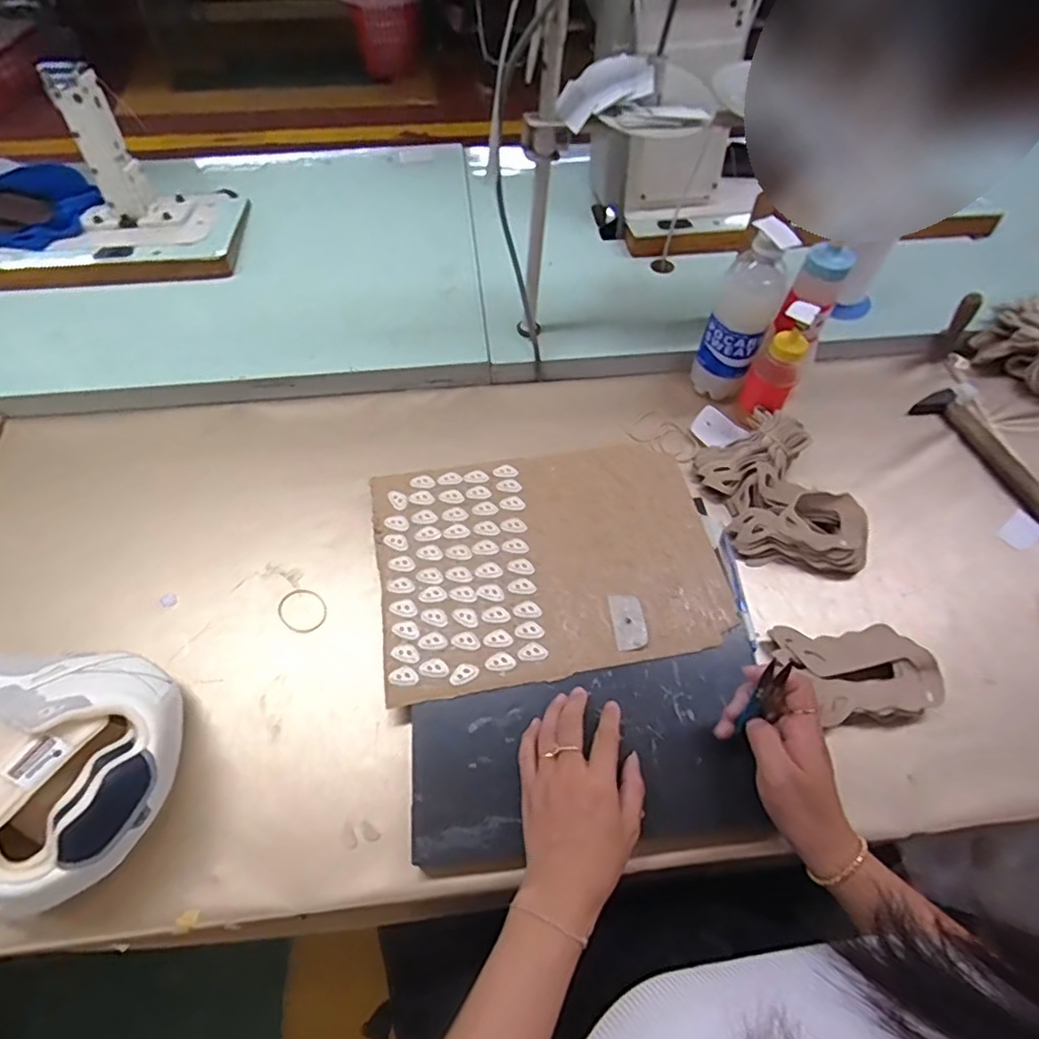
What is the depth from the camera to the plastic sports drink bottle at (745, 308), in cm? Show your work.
Edges: (775, 247), (700, 395)
Actual size across the line of sight ≈ 18.7 cm
Size in pixels = √((775 − 700)² + (395 − 247)²) = 166 px
Focal length ≈ 590 px
Distance = focal length × actual size / size in pixels = 590 × 18.7 / 166 = 66.5 cm
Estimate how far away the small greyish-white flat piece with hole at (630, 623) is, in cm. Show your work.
Edges: (622, 595), (634, 651)
Actual size across the line of sight ≈ 5.3 cm
Size in pixels = √((634 − 622)² + (651 − 595)²) = 57 px
Distance = focal length × actual size / size in pixels = 590 × 5.3 / 57 = 54.9 cm
